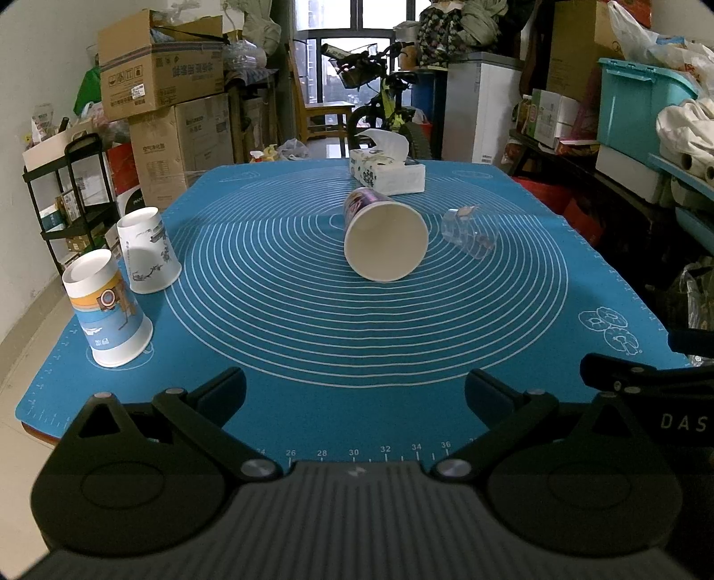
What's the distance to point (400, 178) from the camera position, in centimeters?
About 49.4 cm.
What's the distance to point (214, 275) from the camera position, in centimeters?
About 33.4 cm.
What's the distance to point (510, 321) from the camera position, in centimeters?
About 27.8 cm.
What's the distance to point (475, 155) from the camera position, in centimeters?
About 150.8 cm.
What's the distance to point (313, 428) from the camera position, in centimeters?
About 19.8 cm.
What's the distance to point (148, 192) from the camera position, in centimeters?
About 102.2 cm.
